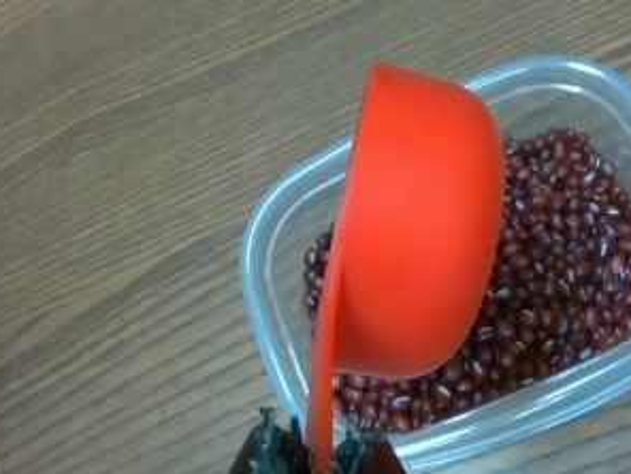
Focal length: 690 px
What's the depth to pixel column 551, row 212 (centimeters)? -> 26.5 cm or so.
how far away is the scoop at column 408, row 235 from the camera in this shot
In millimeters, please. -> Close to 106 mm.
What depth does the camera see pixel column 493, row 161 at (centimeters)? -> The depth is 11.4 cm.
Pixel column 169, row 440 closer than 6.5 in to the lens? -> No.
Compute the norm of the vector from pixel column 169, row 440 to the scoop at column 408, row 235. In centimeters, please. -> About 25.8 cm apart.
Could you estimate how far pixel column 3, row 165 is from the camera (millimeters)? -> Approximately 409 mm.
